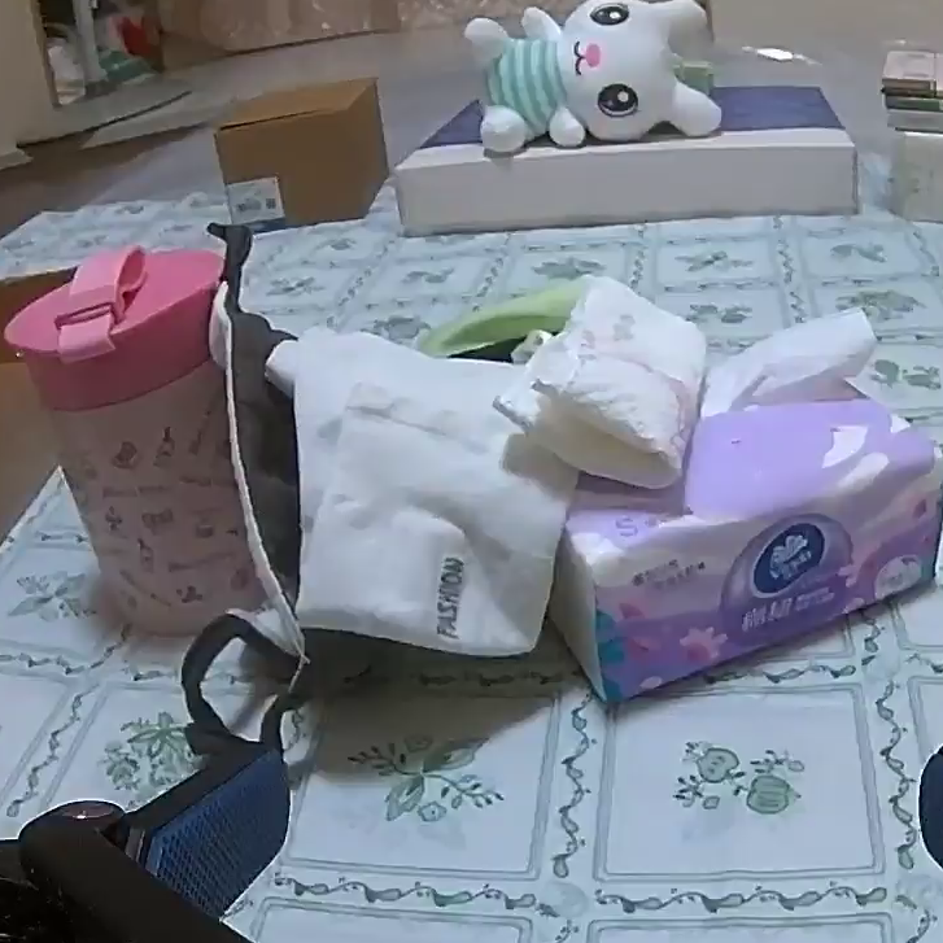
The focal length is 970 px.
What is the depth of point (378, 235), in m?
0.757
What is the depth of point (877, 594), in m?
0.338
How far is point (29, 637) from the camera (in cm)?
37.2
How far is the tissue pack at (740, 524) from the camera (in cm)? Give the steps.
Physical size ≈ 7.9 cm
Opposite edges: (702, 420), (783, 640)
Size in the image = √((783 - 702)² + (640 - 420)²) = 234 px
Distance = focal length · physical size / size in the image = 970 · 7.9 / 234 = 32.7 cm
